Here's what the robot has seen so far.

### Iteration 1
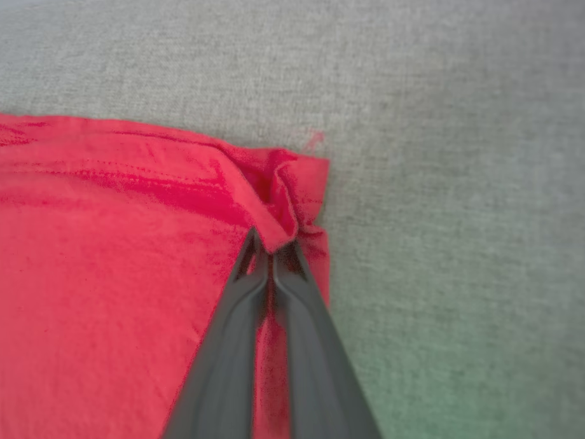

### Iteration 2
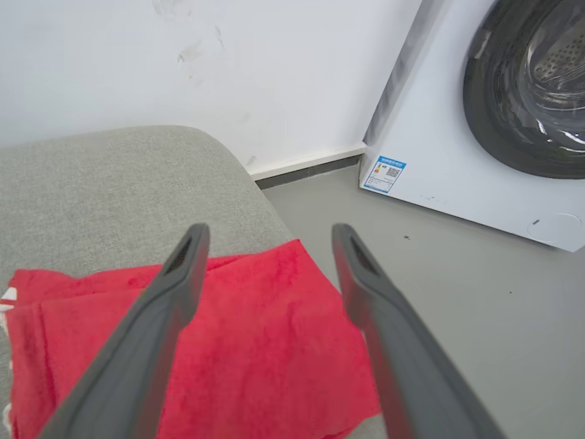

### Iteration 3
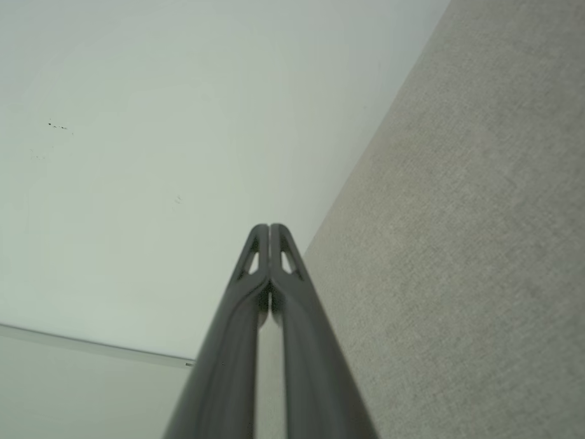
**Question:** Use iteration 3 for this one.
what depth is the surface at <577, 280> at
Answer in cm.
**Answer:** 14.5 cm.

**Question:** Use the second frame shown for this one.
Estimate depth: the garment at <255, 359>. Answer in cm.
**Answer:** 20.1 cm.

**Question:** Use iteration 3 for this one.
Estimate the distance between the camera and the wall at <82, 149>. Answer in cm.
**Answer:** 58.4 cm.

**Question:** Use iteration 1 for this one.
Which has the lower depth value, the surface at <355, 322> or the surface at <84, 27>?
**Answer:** The surface at <355, 322>.

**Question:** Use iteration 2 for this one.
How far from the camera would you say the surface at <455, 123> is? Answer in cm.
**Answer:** 73.5 cm.

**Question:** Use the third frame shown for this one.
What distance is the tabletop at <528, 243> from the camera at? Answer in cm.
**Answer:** 16.9 cm.

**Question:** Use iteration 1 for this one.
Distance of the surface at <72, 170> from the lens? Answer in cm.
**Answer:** 12.7 cm.

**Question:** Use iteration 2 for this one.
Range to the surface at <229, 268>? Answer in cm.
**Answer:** 23.8 cm.

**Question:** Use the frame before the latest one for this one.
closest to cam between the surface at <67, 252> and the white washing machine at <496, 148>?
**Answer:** The surface at <67, 252>.

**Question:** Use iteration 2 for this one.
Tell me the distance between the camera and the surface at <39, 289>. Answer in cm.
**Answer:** 17.8 cm.

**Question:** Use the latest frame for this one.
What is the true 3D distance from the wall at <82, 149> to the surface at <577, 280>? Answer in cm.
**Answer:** 72.4 cm.

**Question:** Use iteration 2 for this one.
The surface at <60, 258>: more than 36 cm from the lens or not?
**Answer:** No.

